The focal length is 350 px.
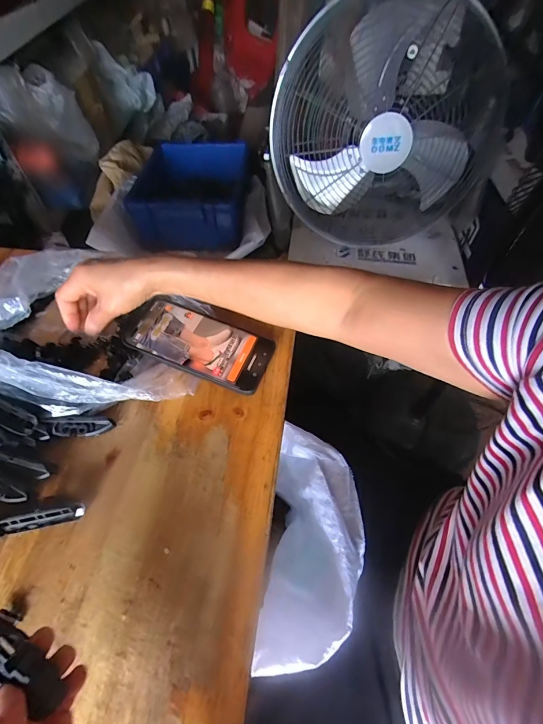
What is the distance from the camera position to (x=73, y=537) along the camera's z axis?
0.315 meters

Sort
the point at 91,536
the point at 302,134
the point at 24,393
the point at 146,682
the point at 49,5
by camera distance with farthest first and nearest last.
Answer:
the point at 49,5 → the point at 302,134 → the point at 24,393 → the point at 91,536 → the point at 146,682

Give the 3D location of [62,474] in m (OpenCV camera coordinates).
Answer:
(-0.204, 0.110, 0.344)

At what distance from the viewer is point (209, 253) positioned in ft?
3.022

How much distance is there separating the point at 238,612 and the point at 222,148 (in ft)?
3.733

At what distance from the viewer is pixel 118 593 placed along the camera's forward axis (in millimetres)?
291

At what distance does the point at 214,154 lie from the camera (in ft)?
3.499

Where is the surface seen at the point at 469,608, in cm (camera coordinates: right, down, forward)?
(14.1, 17.6, 24.1)

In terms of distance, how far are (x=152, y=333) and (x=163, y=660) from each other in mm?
307

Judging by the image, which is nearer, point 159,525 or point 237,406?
point 159,525

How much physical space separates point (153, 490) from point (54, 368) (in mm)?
156

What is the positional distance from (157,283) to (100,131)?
4.218 feet

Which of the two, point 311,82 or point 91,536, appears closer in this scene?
point 91,536

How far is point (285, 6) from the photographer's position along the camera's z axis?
2.928 feet

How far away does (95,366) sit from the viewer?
42.7 cm

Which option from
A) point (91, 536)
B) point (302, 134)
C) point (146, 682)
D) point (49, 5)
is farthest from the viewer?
point (49, 5)

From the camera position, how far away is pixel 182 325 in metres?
0.427

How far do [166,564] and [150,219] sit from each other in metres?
0.821

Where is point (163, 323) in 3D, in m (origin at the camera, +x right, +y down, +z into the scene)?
(-0.129, -0.044, 0.424)

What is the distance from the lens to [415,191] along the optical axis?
3.063ft

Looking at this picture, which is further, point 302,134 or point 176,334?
point 302,134

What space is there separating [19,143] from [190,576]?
123.5cm

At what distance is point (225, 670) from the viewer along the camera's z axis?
25.5 cm
